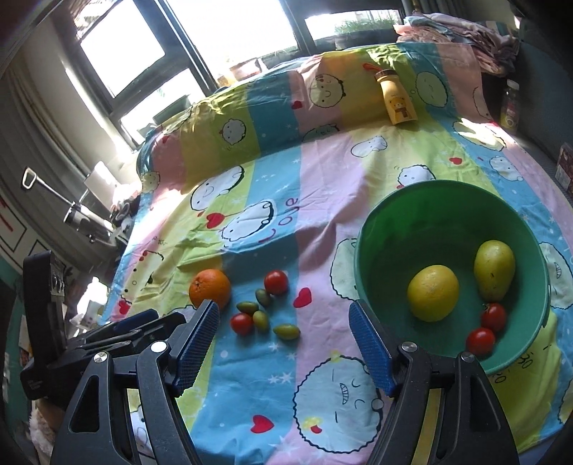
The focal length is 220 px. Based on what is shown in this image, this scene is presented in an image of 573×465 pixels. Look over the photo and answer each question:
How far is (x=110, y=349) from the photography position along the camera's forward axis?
10.0cm

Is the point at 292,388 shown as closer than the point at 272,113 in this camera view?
Yes

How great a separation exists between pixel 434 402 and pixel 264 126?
25.56 inches

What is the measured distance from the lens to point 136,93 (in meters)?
0.856

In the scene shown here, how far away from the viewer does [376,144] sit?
0.374 metres

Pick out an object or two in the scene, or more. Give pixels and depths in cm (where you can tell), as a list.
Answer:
- green bowl (379,246): 23.2 cm
- yellow lemon (432,297): 15.9 cm
- small bottle (509,107)
- green pear (494,269)

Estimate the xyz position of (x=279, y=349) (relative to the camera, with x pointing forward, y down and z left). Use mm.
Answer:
(237, 122, 6)

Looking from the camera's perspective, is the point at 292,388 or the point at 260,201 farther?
the point at 260,201

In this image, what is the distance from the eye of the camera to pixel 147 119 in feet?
3.444

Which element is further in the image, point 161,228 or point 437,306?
point 161,228

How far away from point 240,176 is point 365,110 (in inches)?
14.16

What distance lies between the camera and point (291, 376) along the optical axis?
211 millimetres

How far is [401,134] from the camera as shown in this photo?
39.5 cm

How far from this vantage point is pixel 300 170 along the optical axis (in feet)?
1.363

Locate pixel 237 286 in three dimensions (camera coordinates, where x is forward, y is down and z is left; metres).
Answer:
(0.321, 0.063, 0.071)

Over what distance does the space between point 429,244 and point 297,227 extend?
180 millimetres

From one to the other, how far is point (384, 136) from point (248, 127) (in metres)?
0.356

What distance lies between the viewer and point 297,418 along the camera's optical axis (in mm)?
175
